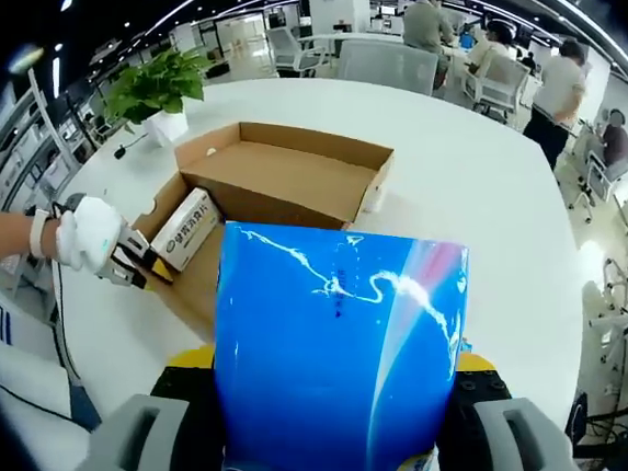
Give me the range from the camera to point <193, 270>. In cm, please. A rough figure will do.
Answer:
Around 31cm.
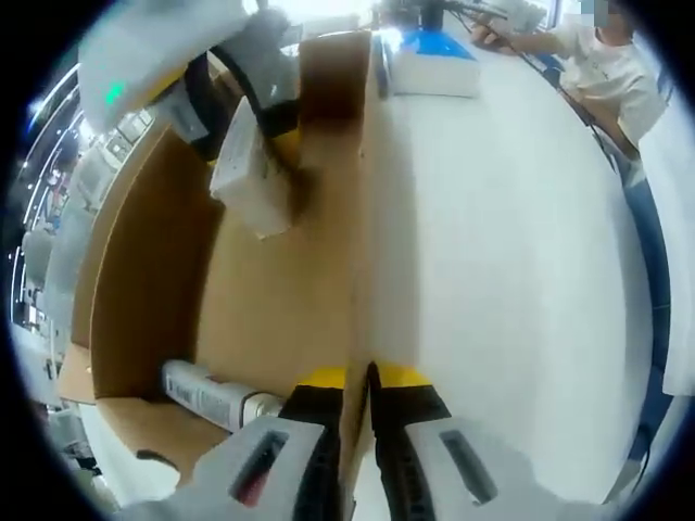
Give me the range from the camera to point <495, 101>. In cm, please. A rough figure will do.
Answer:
Around 19cm.
